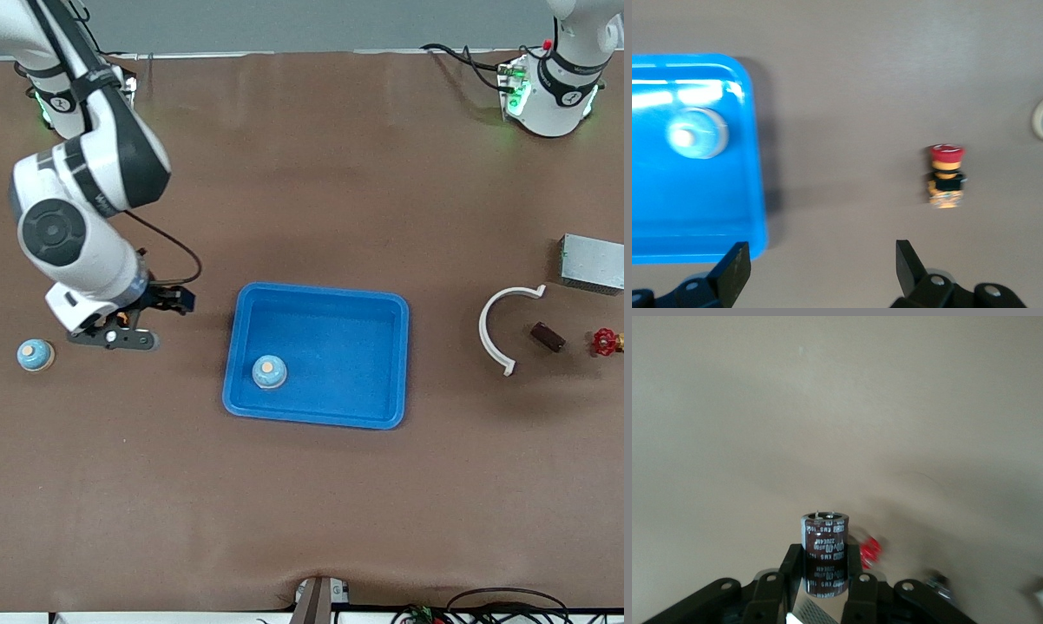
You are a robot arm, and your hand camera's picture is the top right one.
(1) need to line up on the red push button @ (946, 175), how much each way
Round it. Tell me briefly.
Solution: Shift it 0.14 m right and 0.02 m up.
(2) wrist camera vertical offset from the gripper axis to the blue-and-white bell @ (696, 134)
Round it. Tell me briefly.
Solution: Go 0.07 m up.
(3) Which side of the fingers is the blue tray @ (670, 217) on, and how far over? Round it. Tell me briefly.
Solution: Looks like 0.22 m left.
(4) What is the remaining forward travel for the fingers to reach the blue-and-white bell @ (696, 134)? Round it. Tell me briefly.
Solution: Still 0.13 m.
(5) Give the lateral move that would center the gripper on the blue-and-white bell @ (696, 134). Round it. Tell me briefly.
Solution: Roughly 0.15 m left.
(6) How much further along its pointing direction must the tool tip go to reach the level of the blue tray @ (670, 217)? Round it. Tell me briefly.
Solution: Something like 0.18 m.
